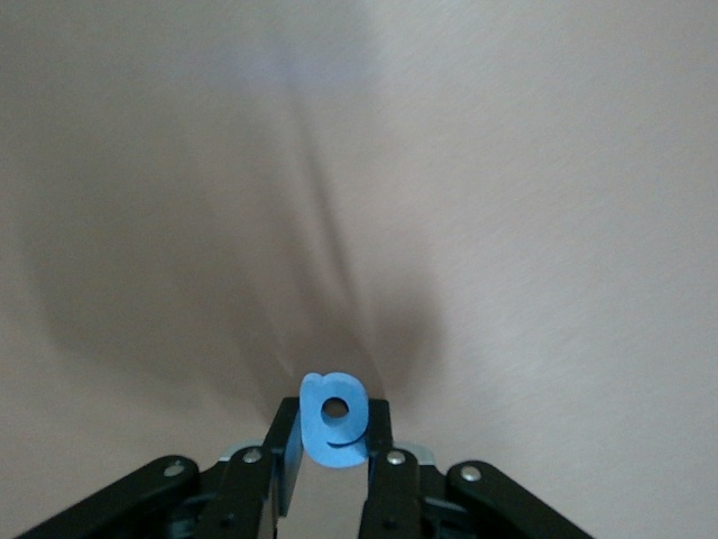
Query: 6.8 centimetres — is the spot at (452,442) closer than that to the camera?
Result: No
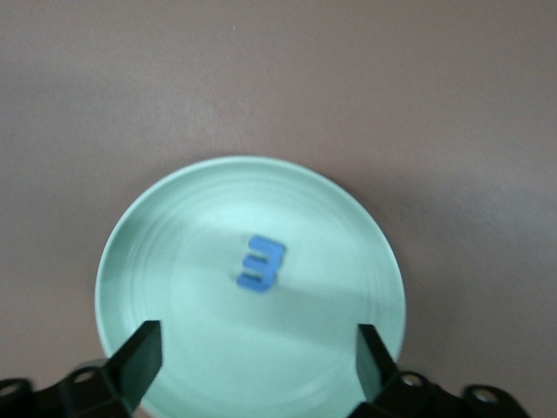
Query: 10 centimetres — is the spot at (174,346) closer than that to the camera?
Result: No
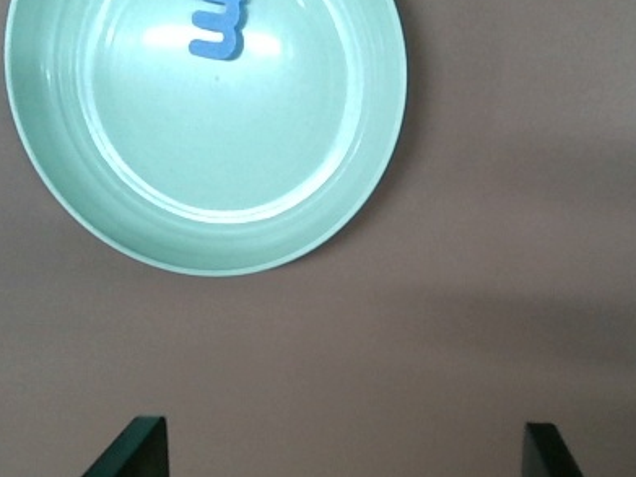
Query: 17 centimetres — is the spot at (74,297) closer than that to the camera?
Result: No
